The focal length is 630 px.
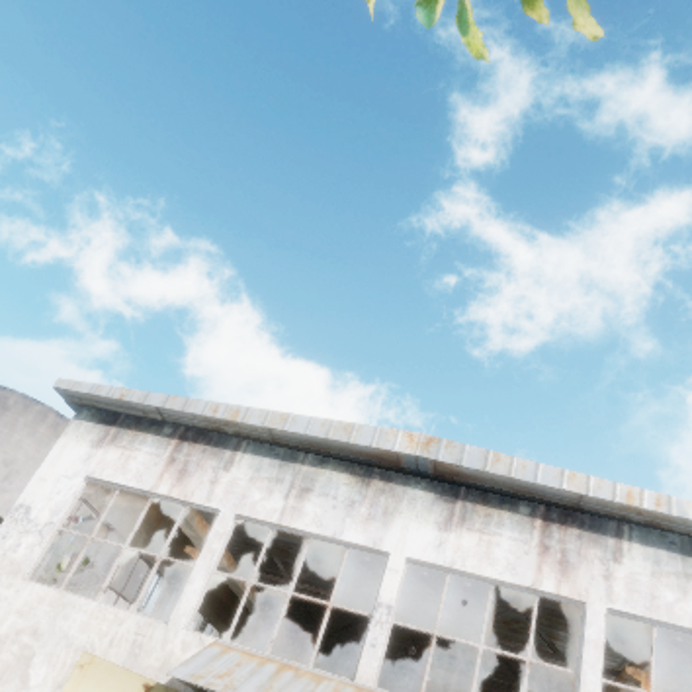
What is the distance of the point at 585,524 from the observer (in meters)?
13.2

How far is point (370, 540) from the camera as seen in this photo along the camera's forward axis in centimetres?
1360

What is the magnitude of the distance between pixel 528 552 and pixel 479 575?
3.81 ft

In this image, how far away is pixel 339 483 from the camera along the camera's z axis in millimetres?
14586

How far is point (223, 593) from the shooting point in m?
27.0

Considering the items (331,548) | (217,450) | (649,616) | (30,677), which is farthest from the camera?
(331,548)

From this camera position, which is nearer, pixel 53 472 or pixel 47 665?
pixel 47 665

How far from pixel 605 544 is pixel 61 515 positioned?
40.8ft

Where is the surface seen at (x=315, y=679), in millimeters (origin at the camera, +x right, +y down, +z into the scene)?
(-544, 6320, 11682)

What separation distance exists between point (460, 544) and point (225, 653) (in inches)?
206

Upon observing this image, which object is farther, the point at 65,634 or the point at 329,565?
the point at 329,565

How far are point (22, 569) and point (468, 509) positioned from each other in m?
10.1

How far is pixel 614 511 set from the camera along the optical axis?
13.1 metres

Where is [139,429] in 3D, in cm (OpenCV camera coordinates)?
(-527, 218, 1635)

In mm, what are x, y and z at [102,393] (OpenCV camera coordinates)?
(-6236, 1279, 16434)

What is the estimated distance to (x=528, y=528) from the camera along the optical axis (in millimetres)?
13287

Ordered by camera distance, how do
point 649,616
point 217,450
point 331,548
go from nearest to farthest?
point 649,616
point 217,450
point 331,548

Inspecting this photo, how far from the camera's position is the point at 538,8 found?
7.30 feet

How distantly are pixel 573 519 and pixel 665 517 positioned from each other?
1.83 m

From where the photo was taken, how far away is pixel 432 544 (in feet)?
43.8

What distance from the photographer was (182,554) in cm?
2304

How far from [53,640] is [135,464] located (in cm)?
416

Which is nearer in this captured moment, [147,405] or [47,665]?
[47,665]
